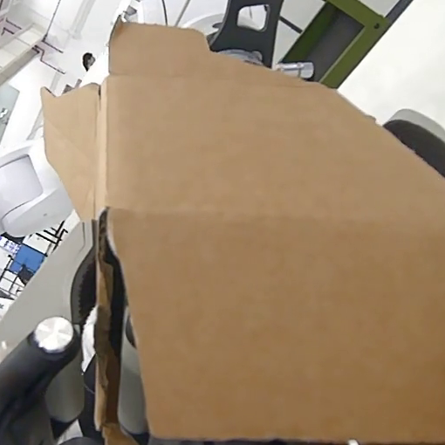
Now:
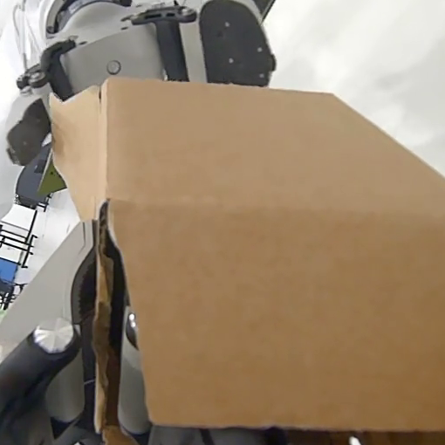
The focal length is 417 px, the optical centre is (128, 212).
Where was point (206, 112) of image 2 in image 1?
moved
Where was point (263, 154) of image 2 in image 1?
moved
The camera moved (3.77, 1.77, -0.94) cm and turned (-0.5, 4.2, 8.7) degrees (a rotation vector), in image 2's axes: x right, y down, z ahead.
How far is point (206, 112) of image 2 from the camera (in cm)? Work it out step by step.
Match in image 1: it moved, so can't triangulate
Estimated depth ≈ 11.5 cm
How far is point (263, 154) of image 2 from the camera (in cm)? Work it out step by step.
Match in image 1: it moved, so can't triangulate
Estimated depth ≈ 9.5 cm
